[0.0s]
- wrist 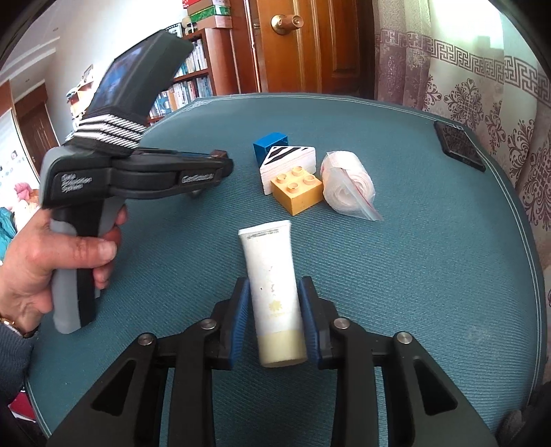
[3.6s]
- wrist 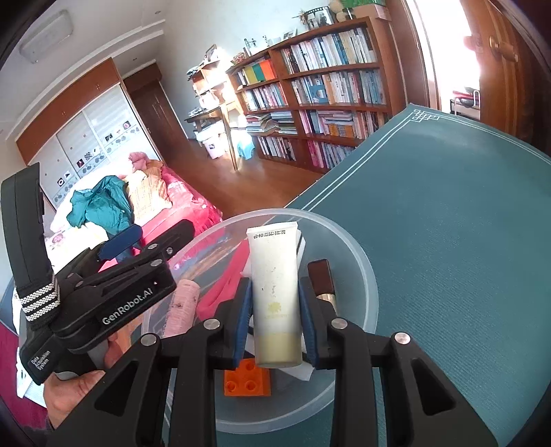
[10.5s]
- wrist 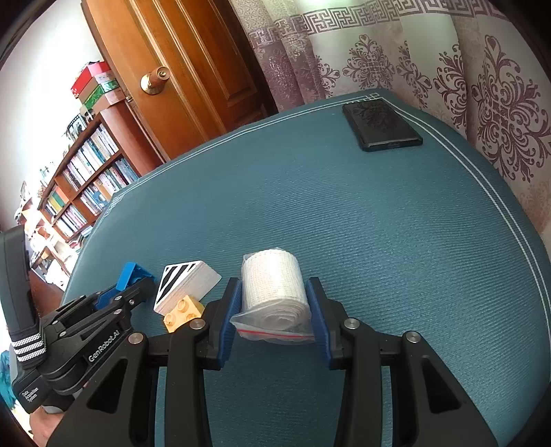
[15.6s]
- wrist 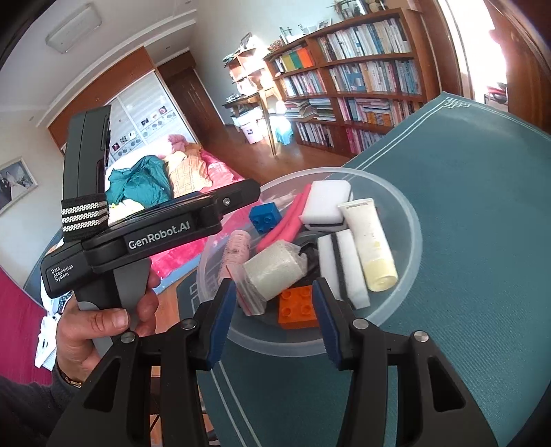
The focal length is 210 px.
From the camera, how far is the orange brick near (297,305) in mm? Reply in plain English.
I'd say 158 millimetres.

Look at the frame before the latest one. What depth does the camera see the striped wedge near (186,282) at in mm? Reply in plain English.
The camera is 148 millimetres from the striped wedge near (186,282).

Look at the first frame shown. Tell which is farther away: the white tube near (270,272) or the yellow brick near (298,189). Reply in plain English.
It would be the yellow brick.

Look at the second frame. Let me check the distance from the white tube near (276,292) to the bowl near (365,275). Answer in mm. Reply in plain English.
About 78 millimetres, straight-line.

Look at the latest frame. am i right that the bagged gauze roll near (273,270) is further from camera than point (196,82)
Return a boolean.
false

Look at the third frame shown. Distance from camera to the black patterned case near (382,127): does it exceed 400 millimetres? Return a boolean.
false

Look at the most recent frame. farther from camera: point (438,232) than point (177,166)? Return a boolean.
false

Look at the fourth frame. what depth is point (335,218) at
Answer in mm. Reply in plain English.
That's 205 millimetres.

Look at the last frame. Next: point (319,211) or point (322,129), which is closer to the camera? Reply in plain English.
Point (319,211) is nearer.

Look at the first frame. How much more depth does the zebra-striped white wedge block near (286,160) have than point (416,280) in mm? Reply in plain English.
It's 62 millimetres deeper.

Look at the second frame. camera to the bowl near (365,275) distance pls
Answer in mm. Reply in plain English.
Around 146 millimetres.

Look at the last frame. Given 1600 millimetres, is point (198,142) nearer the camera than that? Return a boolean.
false

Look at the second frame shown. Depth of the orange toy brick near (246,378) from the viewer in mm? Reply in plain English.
The orange toy brick near (246,378) sits about 125 millimetres away.

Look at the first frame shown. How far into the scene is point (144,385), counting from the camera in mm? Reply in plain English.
The depth is 42 millimetres.

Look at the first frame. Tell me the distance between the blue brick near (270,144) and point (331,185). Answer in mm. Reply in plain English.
I get 83 millimetres.

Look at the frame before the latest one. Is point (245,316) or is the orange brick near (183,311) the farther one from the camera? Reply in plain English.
The orange brick near (183,311) is farther.

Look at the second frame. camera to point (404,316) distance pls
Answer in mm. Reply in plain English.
137 millimetres, roughly.

